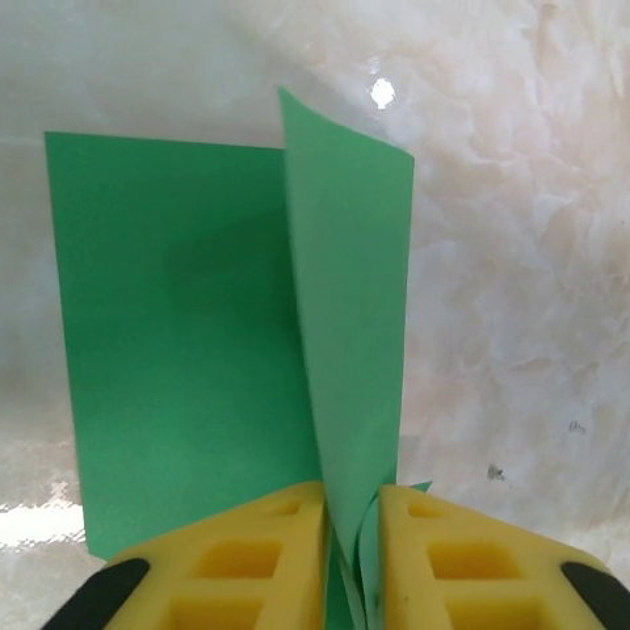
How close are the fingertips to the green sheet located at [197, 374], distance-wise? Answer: 2 inches.
